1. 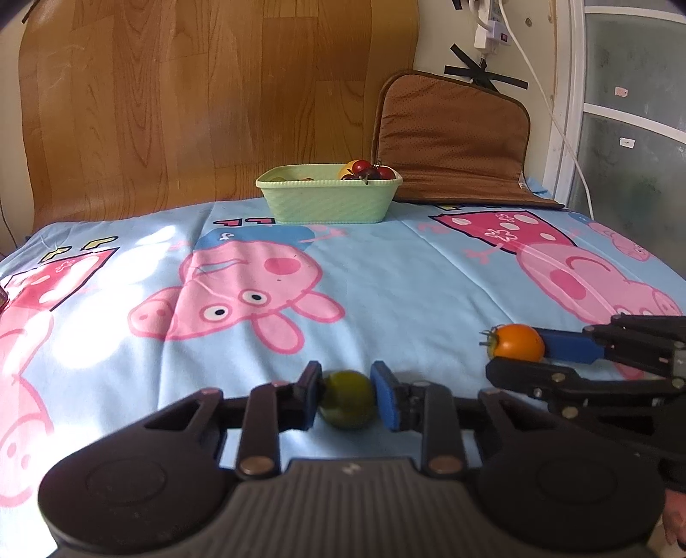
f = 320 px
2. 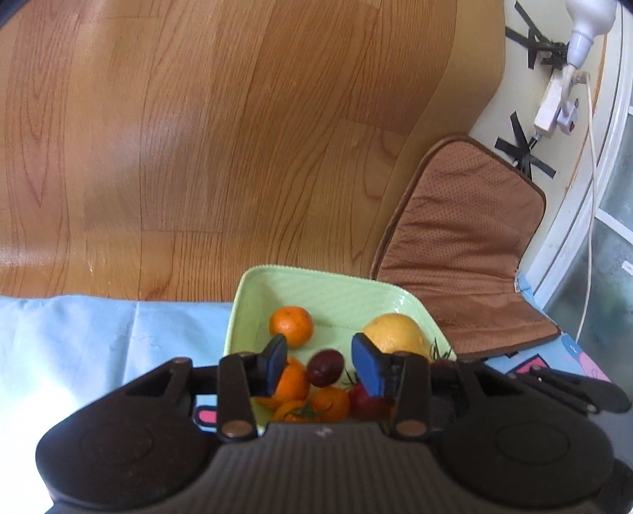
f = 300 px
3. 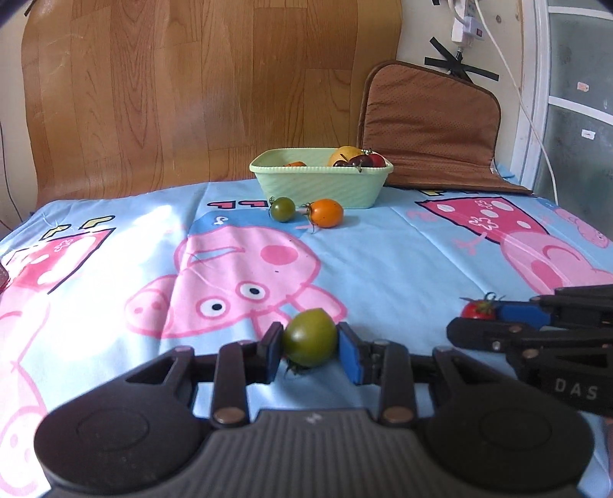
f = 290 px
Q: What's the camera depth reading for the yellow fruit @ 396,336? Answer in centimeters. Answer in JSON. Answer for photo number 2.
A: {"value_cm": 20.6}
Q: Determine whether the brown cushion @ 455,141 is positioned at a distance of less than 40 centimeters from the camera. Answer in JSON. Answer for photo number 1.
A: {"value": false}
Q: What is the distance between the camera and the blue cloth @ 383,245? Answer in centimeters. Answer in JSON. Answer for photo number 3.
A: {"value_cm": 26.1}
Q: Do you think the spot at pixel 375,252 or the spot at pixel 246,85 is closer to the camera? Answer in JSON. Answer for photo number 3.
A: {"value": "spot at pixel 375,252"}
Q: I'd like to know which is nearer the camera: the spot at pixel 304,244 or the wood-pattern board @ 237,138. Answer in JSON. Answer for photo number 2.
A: {"value": "wood-pattern board @ 237,138"}
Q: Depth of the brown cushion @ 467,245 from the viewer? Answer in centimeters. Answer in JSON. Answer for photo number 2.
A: {"value_cm": 41.7}
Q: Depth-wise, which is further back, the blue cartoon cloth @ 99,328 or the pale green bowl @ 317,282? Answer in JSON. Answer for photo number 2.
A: {"value": "pale green bowl"}
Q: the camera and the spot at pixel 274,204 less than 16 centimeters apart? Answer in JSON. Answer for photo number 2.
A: {"value": false}
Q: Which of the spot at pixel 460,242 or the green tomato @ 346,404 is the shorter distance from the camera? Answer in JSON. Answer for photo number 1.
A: {"value": "green tomato @ 346,404"}
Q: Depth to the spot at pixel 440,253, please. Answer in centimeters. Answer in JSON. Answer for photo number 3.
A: {"value_cm": 25.2}
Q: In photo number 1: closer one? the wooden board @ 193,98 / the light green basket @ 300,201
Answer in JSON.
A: {"value": "light green basket"}
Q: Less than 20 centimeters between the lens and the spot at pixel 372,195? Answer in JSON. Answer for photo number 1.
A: {"value": false}
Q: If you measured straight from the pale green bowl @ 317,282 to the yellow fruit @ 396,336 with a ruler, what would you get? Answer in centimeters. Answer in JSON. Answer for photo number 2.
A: {"value_cm": 10.1}
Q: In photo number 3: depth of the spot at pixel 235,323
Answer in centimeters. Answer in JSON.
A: {"value_cm": 17.5}
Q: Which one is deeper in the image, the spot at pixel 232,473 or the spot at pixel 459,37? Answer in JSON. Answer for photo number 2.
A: {"value": "spot at pixel 459,37"}
